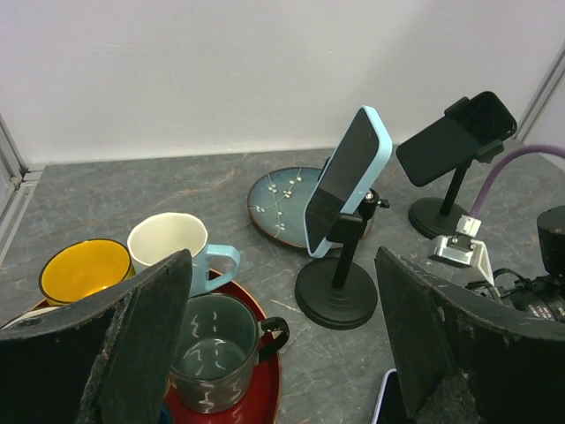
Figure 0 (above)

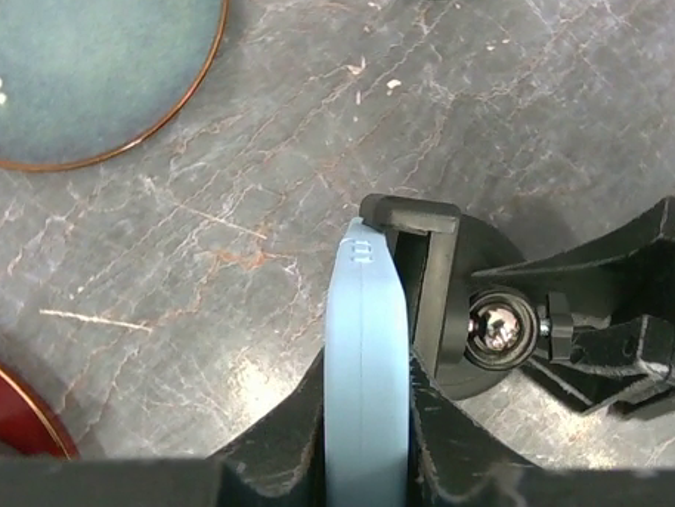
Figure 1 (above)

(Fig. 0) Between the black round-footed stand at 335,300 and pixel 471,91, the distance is 67 cm.
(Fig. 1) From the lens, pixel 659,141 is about 35 cm away.
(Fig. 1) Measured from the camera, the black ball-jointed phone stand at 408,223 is 15 cm away.
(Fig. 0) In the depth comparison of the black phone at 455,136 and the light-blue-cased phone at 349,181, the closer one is the light-blue-cased phone.
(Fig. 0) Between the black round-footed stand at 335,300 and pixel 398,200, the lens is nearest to the black round-footed stand at 335,300.
